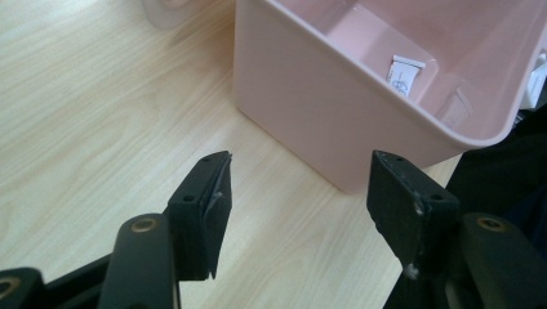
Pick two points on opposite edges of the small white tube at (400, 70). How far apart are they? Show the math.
Real size ~ 2.6 cm
Opposite edges: (391, 65), (413, 78)
Size in pixels = sqrt((413 - 391)**2 + (78 - 65)**2) = 26 px
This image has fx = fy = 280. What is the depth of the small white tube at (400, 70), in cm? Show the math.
Depth = focal length * real size / size in pixels = 280 * 2.6 / 26 = 28.0 cm
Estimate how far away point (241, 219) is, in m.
0.21
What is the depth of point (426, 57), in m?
0.32
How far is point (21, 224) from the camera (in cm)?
18.6
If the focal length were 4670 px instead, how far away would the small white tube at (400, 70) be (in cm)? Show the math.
Depth = focal length * real size / size in pixels = 4670 * 2.6 / 26 = 467.0 cm
